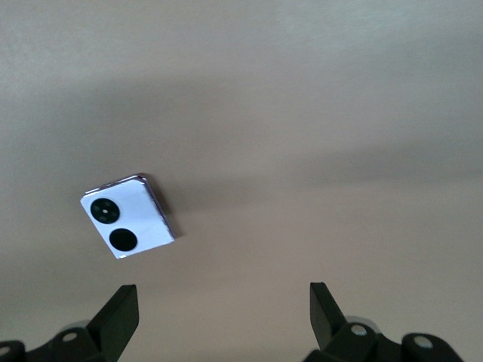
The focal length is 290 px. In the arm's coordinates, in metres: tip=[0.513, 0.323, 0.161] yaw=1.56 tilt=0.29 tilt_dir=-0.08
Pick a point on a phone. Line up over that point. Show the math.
Phone: at (127, 216)
Going straight down, the gripper lands at: (234, 178)
Error right in the picture ≈ -0.113 m
Error up in the picture ≈ -0.034 m
Picture right, in the arm's axes = (cos(yaw), sin(yaw)) = (cos(1.56), sin(1.56)) = (0.011, 1.000)
Picture up, in the arm's axes = (-sin(yaw), cos(yaw)) = (-1.000, 0.011)
Move = error right · picture right + error up · picture up = -0.113 · (0.011, 1.000) + (-0.034) · (-1.000, 0.011) = (0.033, -0.113) m
Target = tip + move = (0.513, 0.323) + (0.033, -0.113) = (0.546, 0.210) m
Length of the move = √(0.033² + (-0.113)²) = 0.118 m
Lined up already (within 0.02 m)? 0.118 ≥ 0.02, so no
